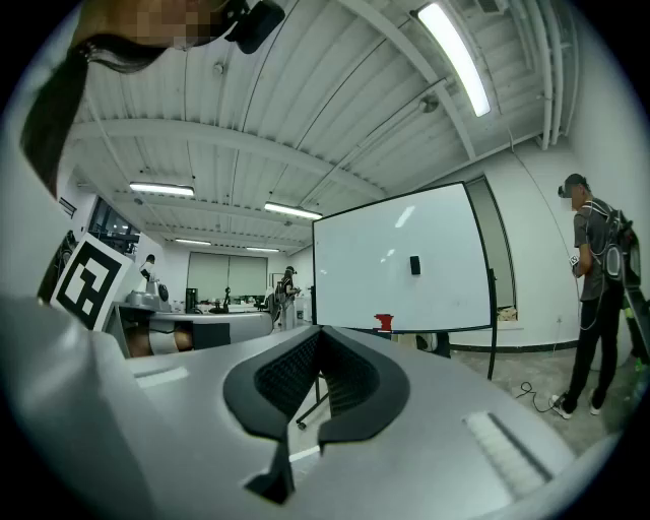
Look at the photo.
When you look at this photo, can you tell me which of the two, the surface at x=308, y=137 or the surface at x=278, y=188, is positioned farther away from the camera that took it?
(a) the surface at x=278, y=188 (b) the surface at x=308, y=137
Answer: (a) the surface at x=278, y=188
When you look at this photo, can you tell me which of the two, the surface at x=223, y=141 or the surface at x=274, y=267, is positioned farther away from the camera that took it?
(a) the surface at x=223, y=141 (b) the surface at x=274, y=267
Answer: (b) the surface at x=274, y=267
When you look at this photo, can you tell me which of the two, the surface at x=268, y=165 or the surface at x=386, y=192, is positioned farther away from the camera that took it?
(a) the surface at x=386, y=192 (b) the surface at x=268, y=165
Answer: (a) the surface at x=386, y=192
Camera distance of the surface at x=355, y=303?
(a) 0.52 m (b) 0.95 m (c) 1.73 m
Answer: (b) 0.95 m
